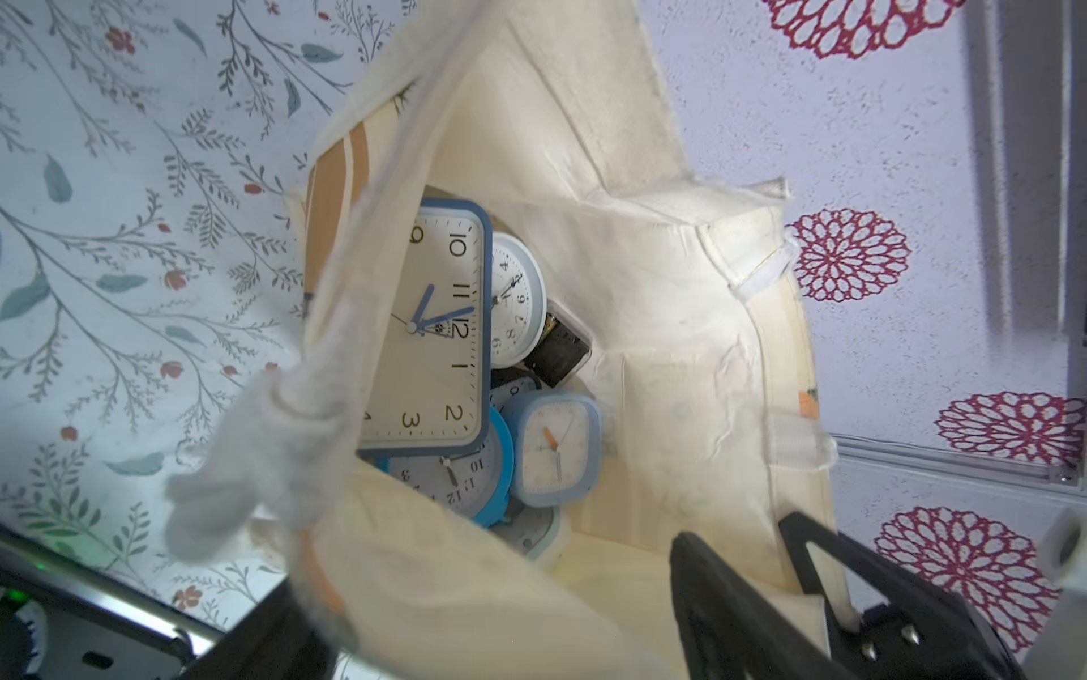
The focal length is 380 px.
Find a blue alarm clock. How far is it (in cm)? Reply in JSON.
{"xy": [556, 423], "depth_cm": 29.8}
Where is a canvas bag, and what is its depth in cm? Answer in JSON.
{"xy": [556, 111], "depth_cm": 16.6}
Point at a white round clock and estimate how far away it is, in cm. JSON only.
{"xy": [518, 293], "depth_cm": 27.1}
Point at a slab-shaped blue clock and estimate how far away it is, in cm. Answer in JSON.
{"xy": [432, 307], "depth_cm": 20.8}
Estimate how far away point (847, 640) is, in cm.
20.1
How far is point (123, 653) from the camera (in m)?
0.238
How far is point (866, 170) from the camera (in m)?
0.487
